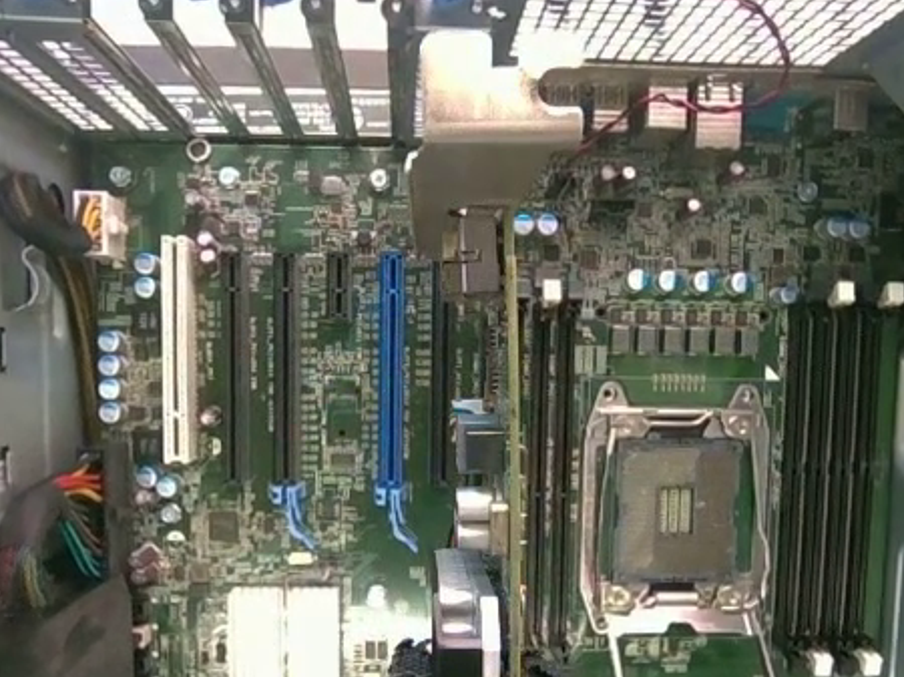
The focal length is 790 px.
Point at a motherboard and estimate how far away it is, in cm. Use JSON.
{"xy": [294, 364], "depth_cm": 31.1}
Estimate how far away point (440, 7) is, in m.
0.197
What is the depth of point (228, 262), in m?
0.303
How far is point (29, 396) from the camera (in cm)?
27.1
